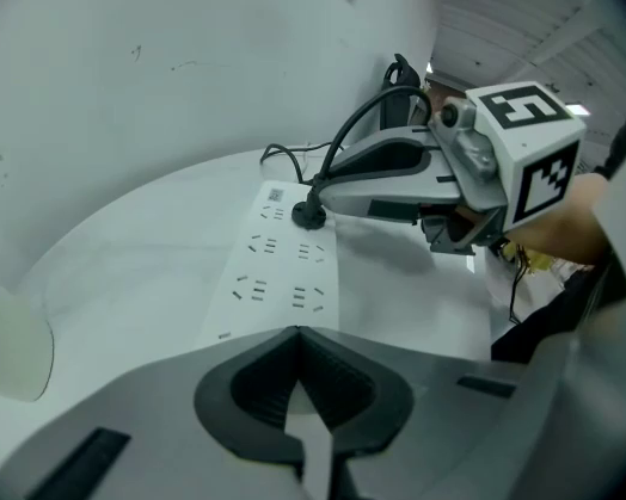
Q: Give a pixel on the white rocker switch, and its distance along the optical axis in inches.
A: No white rocker switch in view, so I can't say.
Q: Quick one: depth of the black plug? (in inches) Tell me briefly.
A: The black plug is at a depth of 6.7 inches.
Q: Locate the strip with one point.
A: (300, 289)
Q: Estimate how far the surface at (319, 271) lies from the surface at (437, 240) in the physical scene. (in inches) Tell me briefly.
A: Measured in 3D, the distance from the surface at (437, 240) to the surface at (319, 271) is 4.7 inches.
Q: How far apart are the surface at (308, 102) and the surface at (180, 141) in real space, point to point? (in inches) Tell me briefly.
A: The straight-line distance between the surface at (308, 102) and the surface at (180, 141) is 15.3 inches.
